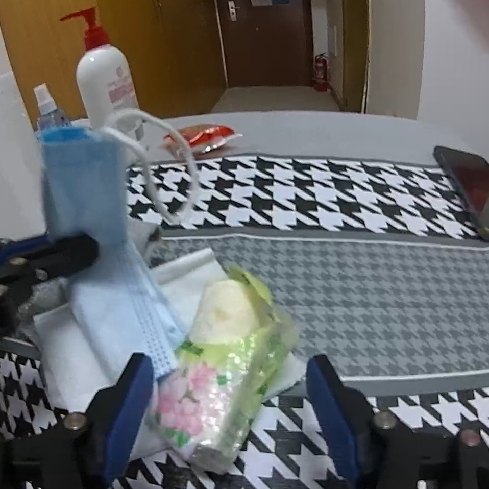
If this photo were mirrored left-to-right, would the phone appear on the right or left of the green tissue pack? left
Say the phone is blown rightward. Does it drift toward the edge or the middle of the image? the edge
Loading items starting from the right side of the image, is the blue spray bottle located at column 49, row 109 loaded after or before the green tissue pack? after
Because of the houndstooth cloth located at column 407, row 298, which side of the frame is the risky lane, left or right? right
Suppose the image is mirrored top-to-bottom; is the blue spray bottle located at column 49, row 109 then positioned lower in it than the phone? yes
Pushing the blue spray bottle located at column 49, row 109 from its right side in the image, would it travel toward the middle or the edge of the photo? the edge
